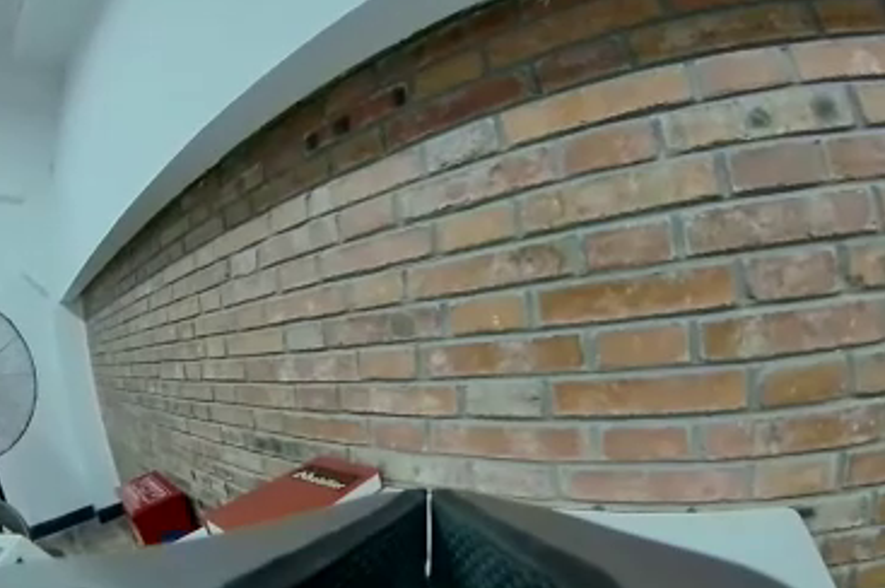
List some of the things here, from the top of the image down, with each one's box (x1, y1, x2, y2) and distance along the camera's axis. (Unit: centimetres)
- red cardboard box: [205, 455, 381, 533], 52.7 cm
- red cardboard box: [118, 472, 200, 545], 91.4 cm

